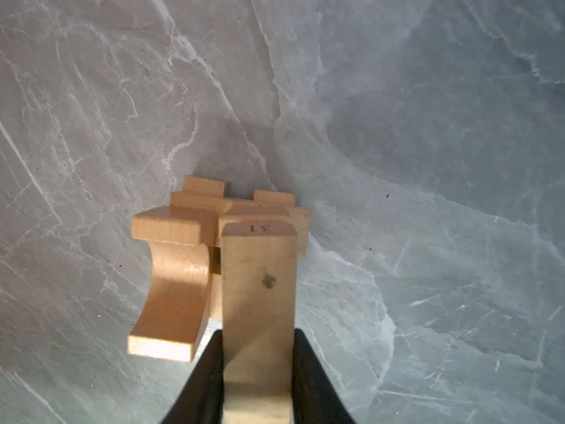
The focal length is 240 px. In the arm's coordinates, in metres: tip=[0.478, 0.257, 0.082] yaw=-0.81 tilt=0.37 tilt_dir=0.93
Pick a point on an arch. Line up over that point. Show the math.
Arch: at (176, 290)
Spot straight below the gripper: (255, 341)
Gap right in the image ≈ -0.041 m
Gap up in the image ≈ 0.010 m
Image right, in the arm's axes = (cos(yaw), sin(yaw)) = (cos(-0.81), sin(-0.81)) = (0.689, -0.724)
Image up, in the arm's axes = (-sin(yaw), cos(yaw)) = (0.724, 0.689)
Move = gap right · image right + gap up · image up = -0.041 · (0.689, -0.724) + 0.010 · (0.724, 0.689) = (-0.021, 0.037) m
New position = tip + move = (0.478, 0.257) + (-0.021, 0.037) = (0.457, 0.294) m
Distance to move = √((-0.021)² + 0.037²) = 0.043 m
Lined up before moving (within 0.02 m)? 0.043 ≥ 0.02, so no
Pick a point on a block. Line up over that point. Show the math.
Block: at (259, 279)
Spot straight below the gripper: (255, 341)
Gap right in the image ≈ 0.002 m
Gap up in the image ≈ 0.030 m
Image right, in the arm's axes = (cos(yaw), sin(yaw)) = (cos(-0.81), sin(-0.81)) = (0.689, -0.724)
Image up, in the arm's axes = (-sin(yaw), cos(yaw)) = (0.724, 0.689)
Move = gap right · image right + gap up · image up = 0.002 · (0.689, -0.724) + 0.030 · (0.724, 0.689) = (0.023, 0.019) m
New position = tip + move = (0.478, 0.257) + (0.023, 0.019) = (0.501, 0.276) m
Distance to move = √(0.023² + 0.019²) = 0.030 m
Lined up before moving (within 0.02 m)? 0.030 ≥ 0.02, so no
